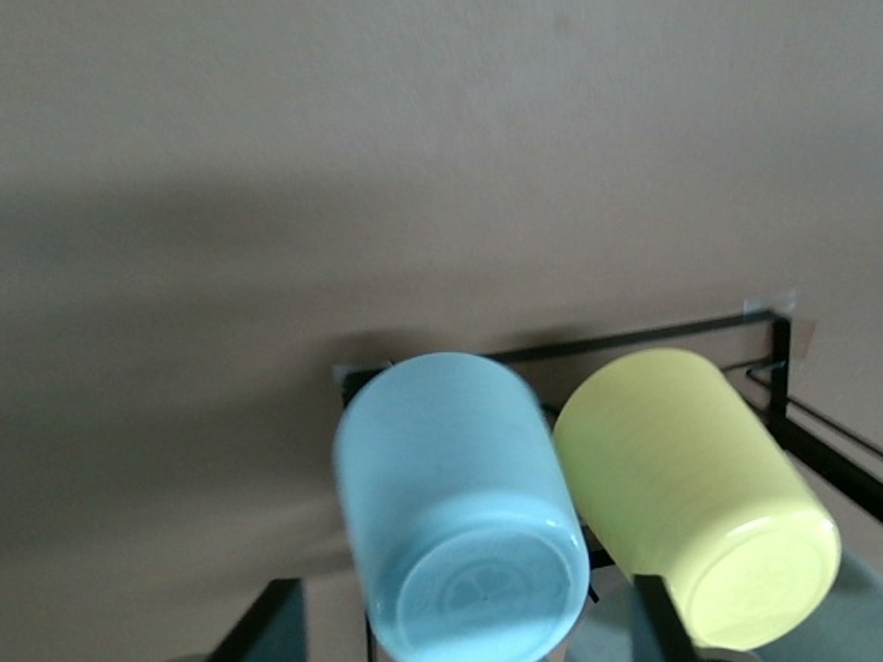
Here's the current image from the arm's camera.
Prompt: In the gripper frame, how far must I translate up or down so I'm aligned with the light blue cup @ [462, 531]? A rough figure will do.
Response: Just 0.02 m up.

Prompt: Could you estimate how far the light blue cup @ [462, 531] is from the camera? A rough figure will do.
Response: 0.16 m.

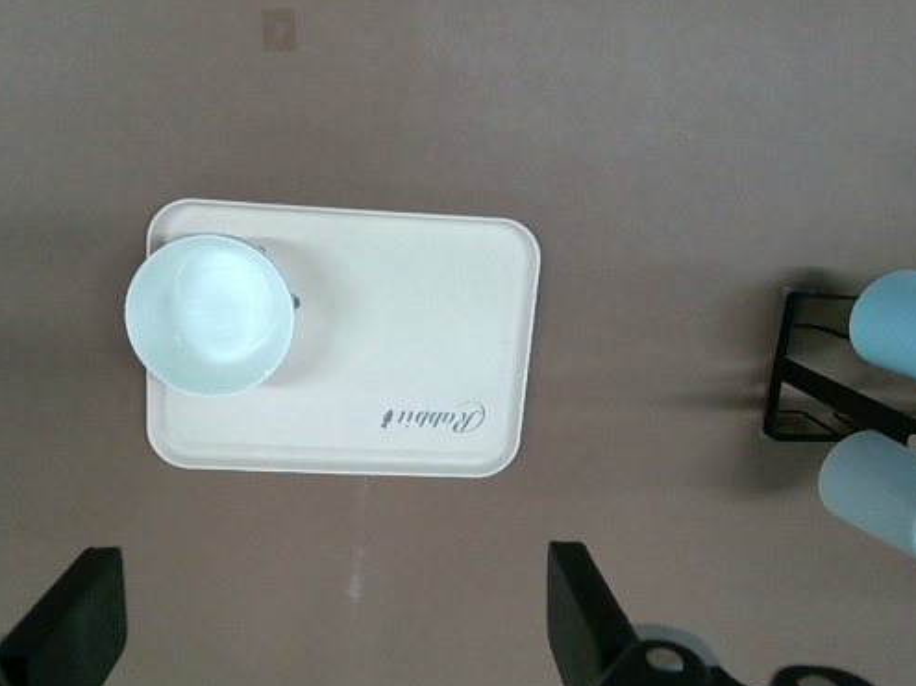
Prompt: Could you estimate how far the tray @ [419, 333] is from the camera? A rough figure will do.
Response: 0.59 m.

